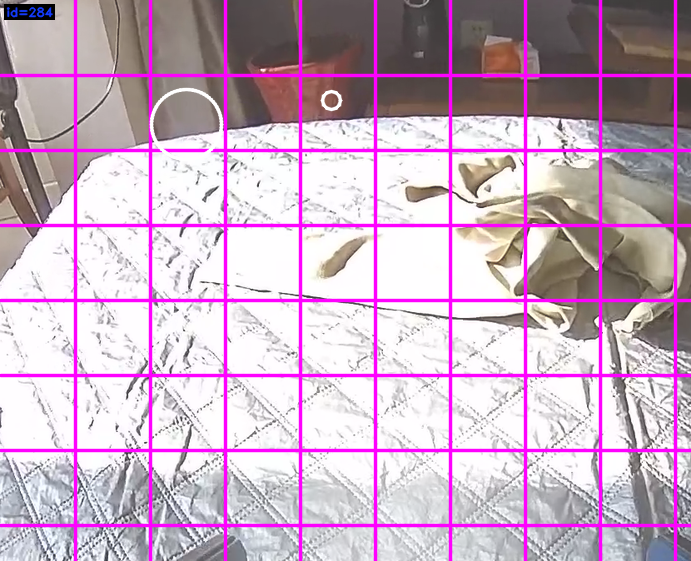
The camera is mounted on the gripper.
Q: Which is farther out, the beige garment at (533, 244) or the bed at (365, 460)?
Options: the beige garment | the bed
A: the beige garment
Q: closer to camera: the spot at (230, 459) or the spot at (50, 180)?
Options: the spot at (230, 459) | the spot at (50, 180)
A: the spot at (230, 459)
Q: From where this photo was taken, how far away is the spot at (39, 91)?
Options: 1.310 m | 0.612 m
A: 1.310 m
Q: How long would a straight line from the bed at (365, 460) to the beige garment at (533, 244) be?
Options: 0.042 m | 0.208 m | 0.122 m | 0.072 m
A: 0.208 m
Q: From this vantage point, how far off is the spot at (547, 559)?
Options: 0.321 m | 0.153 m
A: 0.321 m
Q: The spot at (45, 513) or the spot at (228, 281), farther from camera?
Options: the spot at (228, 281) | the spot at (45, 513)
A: the spot at (228, 281)
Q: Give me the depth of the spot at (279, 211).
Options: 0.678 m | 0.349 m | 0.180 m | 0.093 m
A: 0.678 m
